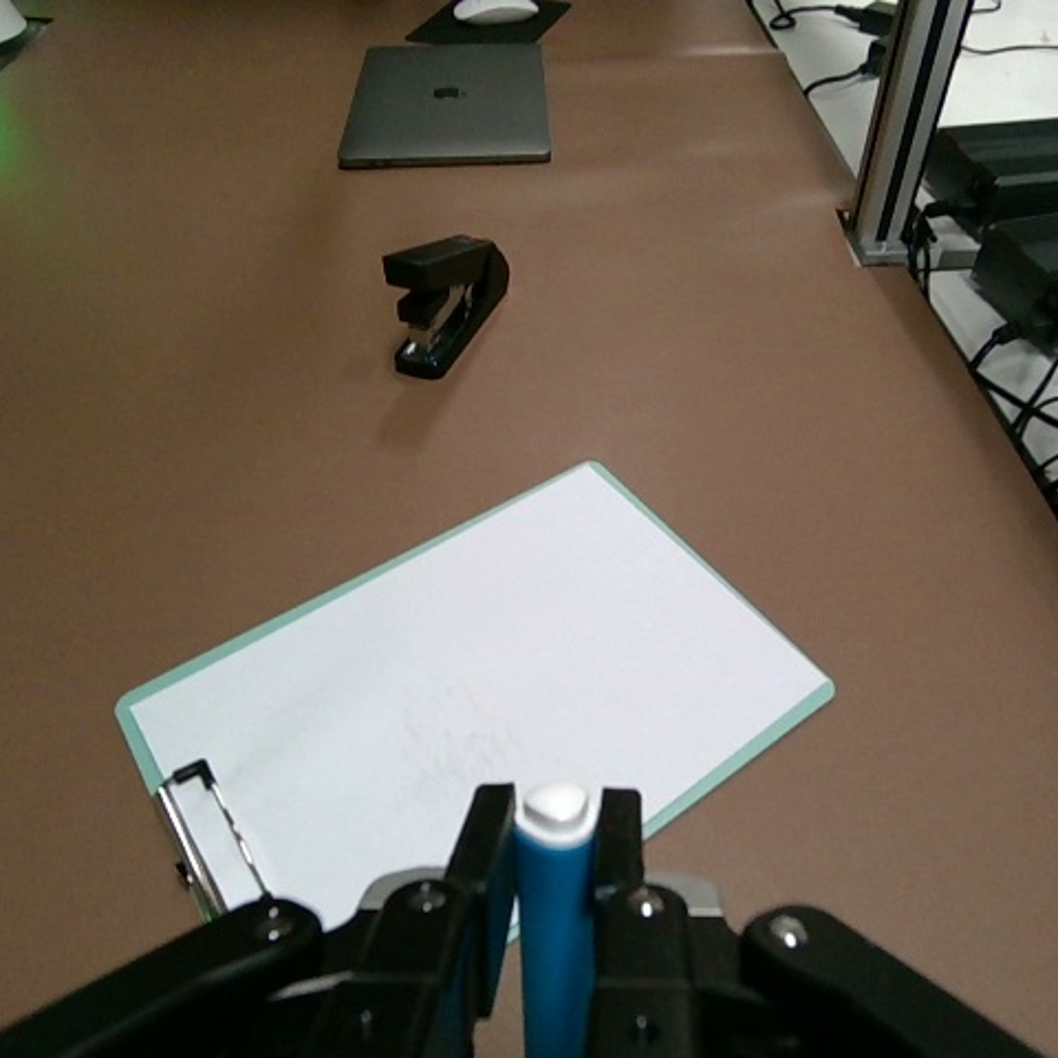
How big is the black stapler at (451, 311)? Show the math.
Real size: about 8.4 cm
Opposite edges: (442, 240), (457, 358)
Size in pixels = sqrt((457 - 442)^2 + (358 - 240)^2) = 119 px
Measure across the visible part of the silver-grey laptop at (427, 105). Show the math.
Real size: about 21.1 cm
Opposite edges: (351, 108), (545, 101)
Size in pixels = sqrt((545 - 351)^2 + (108 - 101)^2) = 194 px
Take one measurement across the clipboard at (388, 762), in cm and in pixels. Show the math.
Real size: about 30.7 cm
Opposite edges: (185, 865), (733, 590)
Size in pixels = sqrt((733 - 185)^2 + (865 - 590)^2) = 613 px
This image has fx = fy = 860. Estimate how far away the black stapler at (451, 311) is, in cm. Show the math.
Depth = focal length * real size / size in pixels = 860 * 8.4 / 119 = 60.7 cm
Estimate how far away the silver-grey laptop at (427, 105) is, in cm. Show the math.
Depth = focal length * real size / size in pixels = 860 * 21.1 / 194 = 93.5 cm
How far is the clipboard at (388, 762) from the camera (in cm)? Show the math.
Depth = focal length * real size / size in pixels = 860 * 30.7 / 613 = 43.1 cm
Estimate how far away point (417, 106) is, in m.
0.923
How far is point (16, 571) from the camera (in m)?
0.495
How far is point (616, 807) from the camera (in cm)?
14.8
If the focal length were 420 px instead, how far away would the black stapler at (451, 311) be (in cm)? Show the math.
Depth = focal length * real size / size in pixels = 420 * 8.4 / 119 = 29.6 cm
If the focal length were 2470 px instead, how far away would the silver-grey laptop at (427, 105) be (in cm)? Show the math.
Depth = focal length * real size / size in pixels = 2470 * 21.1 / 194 = 268.6 cm
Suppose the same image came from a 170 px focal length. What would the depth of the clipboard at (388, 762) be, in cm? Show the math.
Depth = focal length * real size / size in pixels = 170 * 30.7 / 613 = 8.5 cm
